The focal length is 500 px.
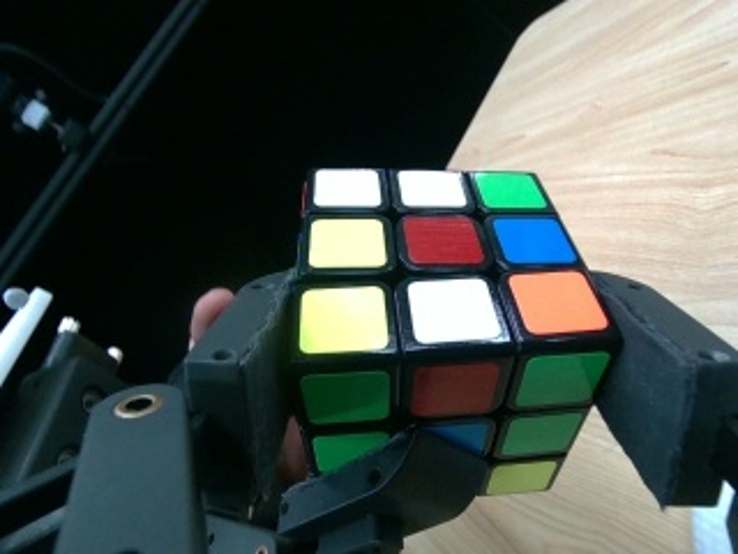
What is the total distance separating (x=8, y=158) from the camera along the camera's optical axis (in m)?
0.962

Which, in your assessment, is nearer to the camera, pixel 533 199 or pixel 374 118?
pixel 533 199

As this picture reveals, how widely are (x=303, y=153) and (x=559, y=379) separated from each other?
1111 mm

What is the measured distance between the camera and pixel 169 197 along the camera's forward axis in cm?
105.9

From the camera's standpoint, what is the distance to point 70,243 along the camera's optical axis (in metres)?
1.004

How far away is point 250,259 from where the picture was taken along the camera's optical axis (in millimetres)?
1118

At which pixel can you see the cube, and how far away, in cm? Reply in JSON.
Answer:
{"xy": [443, 287], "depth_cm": 8.8}

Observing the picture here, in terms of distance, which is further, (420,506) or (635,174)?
(635,174)

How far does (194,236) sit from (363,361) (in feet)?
3.524

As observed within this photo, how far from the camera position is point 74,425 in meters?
0.138

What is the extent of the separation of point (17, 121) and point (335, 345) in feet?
3.666

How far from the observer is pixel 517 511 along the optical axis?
0.239m

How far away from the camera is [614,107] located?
34.5 cm

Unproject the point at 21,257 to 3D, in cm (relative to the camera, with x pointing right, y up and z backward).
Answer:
(-63.7, 3.6, -95.8)

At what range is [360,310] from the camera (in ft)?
0.277

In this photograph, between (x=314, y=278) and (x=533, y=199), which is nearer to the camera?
(x=314, y=278)

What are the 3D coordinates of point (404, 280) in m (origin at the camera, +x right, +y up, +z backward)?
(0.006, -0.001, -0.089)

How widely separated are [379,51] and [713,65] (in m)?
0.998
